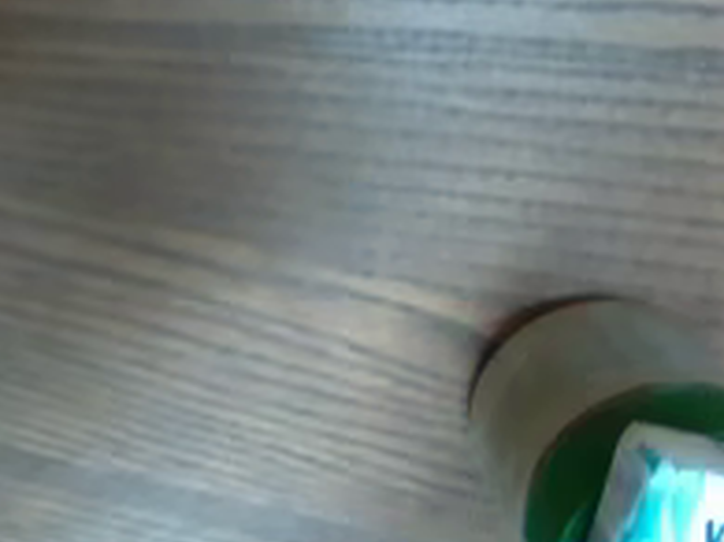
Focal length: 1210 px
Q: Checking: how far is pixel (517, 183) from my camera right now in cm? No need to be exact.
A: 33cm
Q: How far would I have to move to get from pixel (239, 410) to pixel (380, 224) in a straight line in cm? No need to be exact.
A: 7cm
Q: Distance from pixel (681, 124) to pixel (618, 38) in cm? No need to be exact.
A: 3cm
